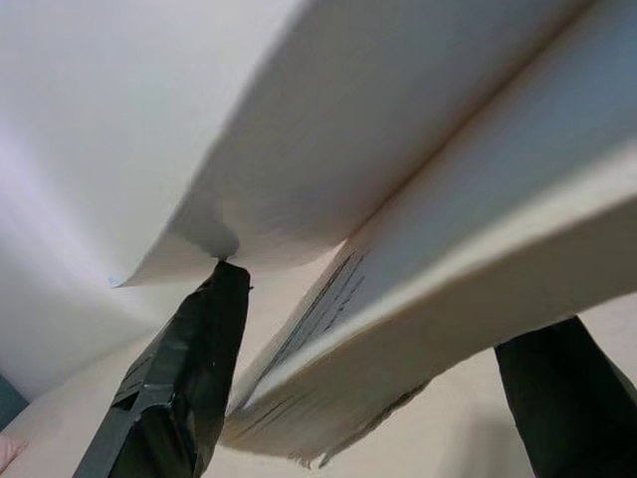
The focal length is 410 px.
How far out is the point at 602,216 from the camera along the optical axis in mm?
48

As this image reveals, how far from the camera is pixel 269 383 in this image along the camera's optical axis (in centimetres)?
7.7

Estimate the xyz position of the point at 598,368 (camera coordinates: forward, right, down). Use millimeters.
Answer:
(66, 45, 21)

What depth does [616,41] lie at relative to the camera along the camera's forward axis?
2.50 inches

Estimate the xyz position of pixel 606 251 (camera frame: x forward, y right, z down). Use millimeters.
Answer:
(50, 35, 2)

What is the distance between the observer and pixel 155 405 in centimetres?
6.0

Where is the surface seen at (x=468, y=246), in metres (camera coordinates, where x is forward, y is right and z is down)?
(0.062, 0.022, 0.001)

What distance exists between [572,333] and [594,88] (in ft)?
0.13

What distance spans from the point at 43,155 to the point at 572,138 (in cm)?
104.1

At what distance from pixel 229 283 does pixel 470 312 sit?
0.155 feet

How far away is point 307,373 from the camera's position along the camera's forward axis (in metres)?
0.07

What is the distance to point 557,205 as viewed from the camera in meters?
0.05

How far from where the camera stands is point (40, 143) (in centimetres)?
86.1

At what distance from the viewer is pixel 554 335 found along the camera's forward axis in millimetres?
72

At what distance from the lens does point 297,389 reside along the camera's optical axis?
7.6 centimetres

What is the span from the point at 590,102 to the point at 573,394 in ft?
0.15

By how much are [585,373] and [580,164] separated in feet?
0.12
